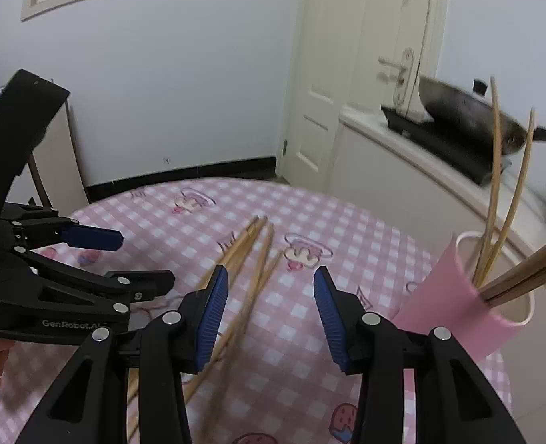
Q: Could you estimate how far the pink cup at column 466, row 302 is from the camera?
[a] 52 mm [b] 178 mm [c] 28 mm [d] 96 mm
A: d
Q: Find the depth of pixel column 436, row 156.
[a] 394 mm [b] 623 mm
A: a
Q: is pixel column 263, row 173 further away than 1100 mm from cam
[a] No [b] Yes
A: b
